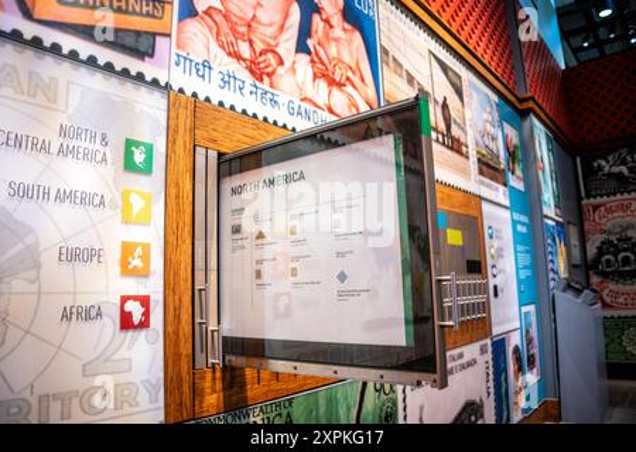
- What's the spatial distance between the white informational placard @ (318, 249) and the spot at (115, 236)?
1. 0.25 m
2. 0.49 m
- 2. 0.49 m
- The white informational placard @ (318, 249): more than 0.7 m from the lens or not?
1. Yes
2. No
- 1. Yes
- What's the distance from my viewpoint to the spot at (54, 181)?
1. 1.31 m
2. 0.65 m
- 1. 1.31 m
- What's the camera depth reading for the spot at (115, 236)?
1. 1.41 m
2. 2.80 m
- 1. 1.41 m
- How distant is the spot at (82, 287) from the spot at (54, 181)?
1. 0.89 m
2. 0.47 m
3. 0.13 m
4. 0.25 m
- 4. 0.25 m
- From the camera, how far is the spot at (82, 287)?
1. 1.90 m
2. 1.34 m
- 2. 1.34 m
